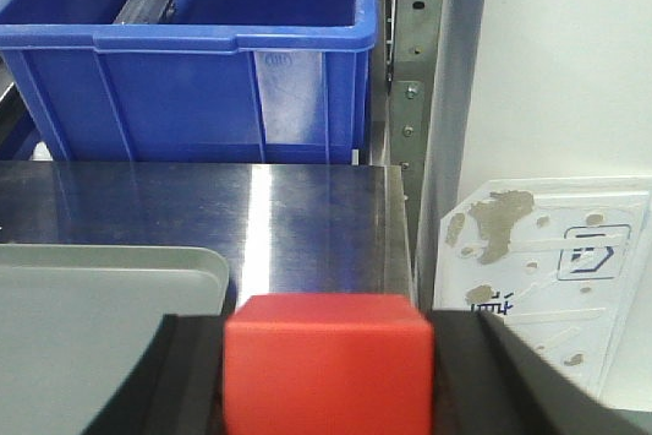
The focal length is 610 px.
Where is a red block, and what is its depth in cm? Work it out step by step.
Position in the image: (328, 376)
Edge pixels: (224, 398), (432, 398)
Span in the image = 432 - 224 = 208 px
Physical span: about 3.2 cm
Distance from the camera = focal length * physical span / span in the image = 610 * 3.2 / 208 = 9.4 cm
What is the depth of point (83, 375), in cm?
39.0
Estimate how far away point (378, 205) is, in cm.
53.6
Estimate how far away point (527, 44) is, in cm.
73.8
